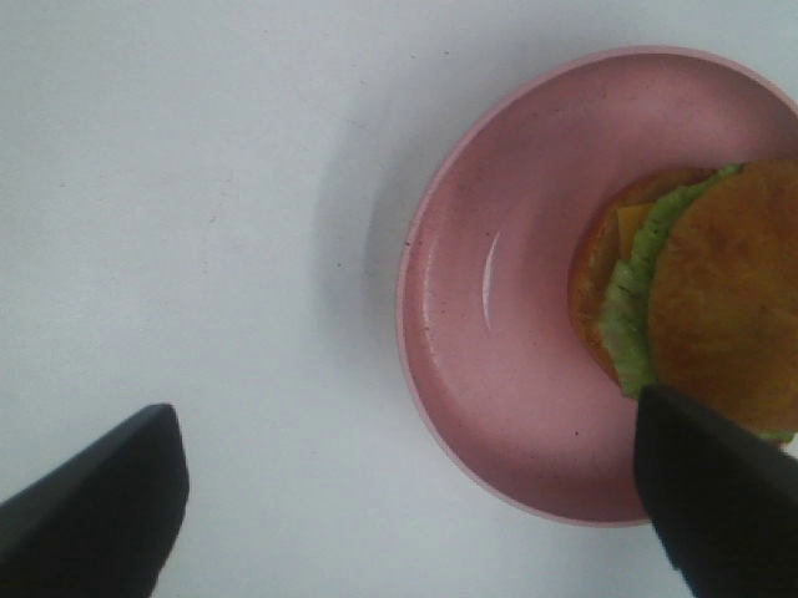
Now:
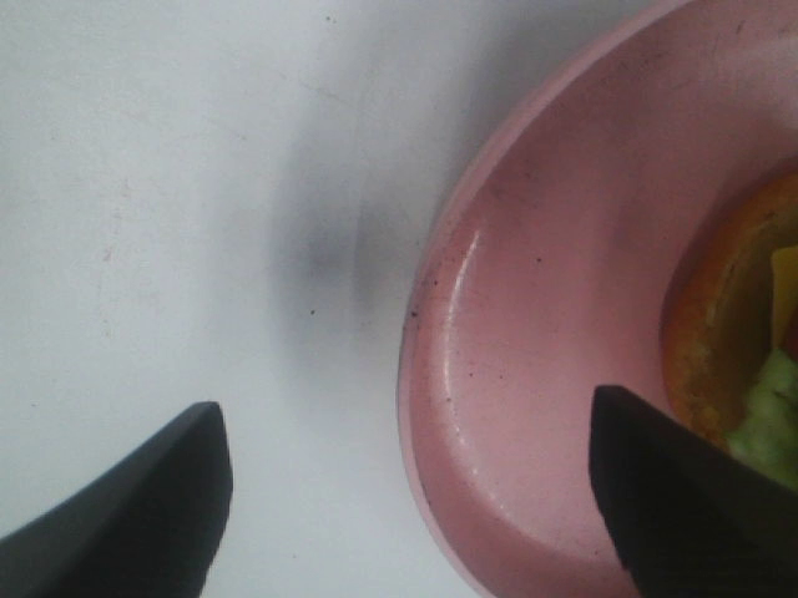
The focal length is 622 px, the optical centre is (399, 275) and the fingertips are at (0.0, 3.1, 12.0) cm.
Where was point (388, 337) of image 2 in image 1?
[388, 284]
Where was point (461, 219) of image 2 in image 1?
[435, 199]
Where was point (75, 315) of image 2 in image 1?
[187, 257]
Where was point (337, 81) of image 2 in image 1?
[365, 118]
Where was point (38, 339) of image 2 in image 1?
[161, 272]
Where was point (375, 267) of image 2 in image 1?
[382, 235]
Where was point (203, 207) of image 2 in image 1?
[276, 190]
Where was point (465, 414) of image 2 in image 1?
[438, 340]
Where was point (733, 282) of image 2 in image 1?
[604, 239]
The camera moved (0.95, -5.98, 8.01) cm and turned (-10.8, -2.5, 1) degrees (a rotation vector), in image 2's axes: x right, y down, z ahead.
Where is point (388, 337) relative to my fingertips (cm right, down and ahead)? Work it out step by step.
Match in image 1: (388, 284)
Lens distortion: small
Without the rotation = (388, 284) rotated by (10.8, 2.5, -1) degrees = (414, 166)
Shift in y = 166 - 337 = -171 px
Pixels from centre = 166 - 275 = -109 px
Depth = (focal length × move down - pixels from centre × move ahead) / shift = (622 × (-5.98) - (-109) × 8.01) / (-171) = (-3719.56 - (-873.09)) / (-171) = -2846.47 / (-171) = 16.6 cm
Right of the camera = (x - centre x) × depth / focal length = (388 - 399) × 16.6 / 622 = -0.3 cm
Down from the camera = (y - centre y) × depth / focal length = (337 - 275) × 16.6 / 622 = 1.7 cm
Offset = (right, down, depth) - fingertips = (-0.3, 1.7, 16.6) - (0.0, 3.1, 12.0) = (-0.3, -1.4, 4.6) cm
Would the fingertips close on that exact spot? no
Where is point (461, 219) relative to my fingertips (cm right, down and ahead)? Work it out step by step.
Match in image 1: (435, 199)
Lens distortion: small
Without the rotation = (435, 199) rotated by (10.8, 2.5, -1) degrees = (462, 74)
Shift in y = 74 - 219 = -145 px
Pixels from centre = 74 - 275 = -201 px
Depth = (focal length × move down - pixels from centre × move ahead) / shift = (622 × (-5.98) - (-201) × 8.01) / (-145) = (-3719.56 - (-1610.01)) / (-145) = -2109.55 / (-145) = 14.5 cm
Right of the camera = (x - centre x) × depth / focal length = (461 - 399) × 14.5 / 622 = 1.4 cm
Down from the camera = (y - centre y) × depth / focal length = (219 - 275) × 14.5 / 622 = -1.3 cm
Offset = (right, down, depth) - fingertips = (1.4, -1.3, 14.5) - (0.0, 3.1, 12.0) = (1.4, -4.4, 2.5) cm
Would the fingertips close on that exact spot? no
